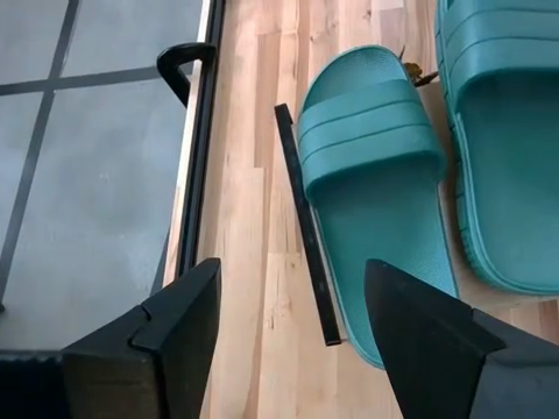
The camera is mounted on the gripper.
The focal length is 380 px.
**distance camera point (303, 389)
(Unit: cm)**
42.6 cm

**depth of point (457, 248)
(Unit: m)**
0.291 m

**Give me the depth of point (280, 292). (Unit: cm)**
46.4 cm

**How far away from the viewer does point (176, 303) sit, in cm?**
7.6 cm

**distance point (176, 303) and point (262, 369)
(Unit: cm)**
40.3 cm

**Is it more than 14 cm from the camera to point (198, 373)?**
no

